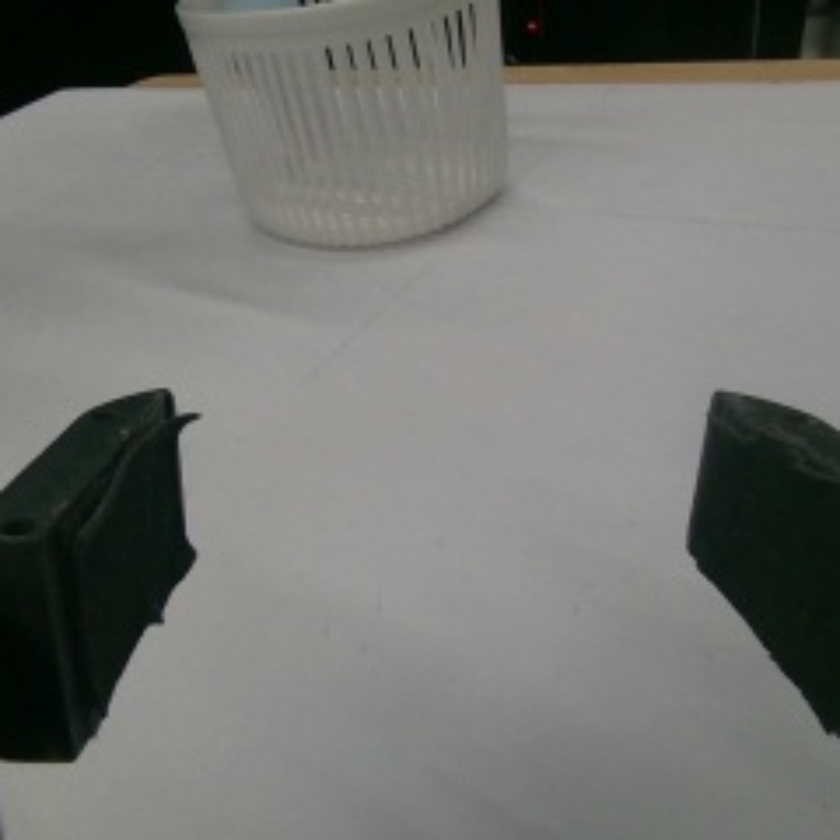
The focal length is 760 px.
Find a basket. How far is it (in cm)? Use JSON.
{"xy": [362, 120], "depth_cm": 28.2}
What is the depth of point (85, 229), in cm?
39.5
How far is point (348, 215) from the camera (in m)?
0.301
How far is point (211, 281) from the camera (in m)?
0.319
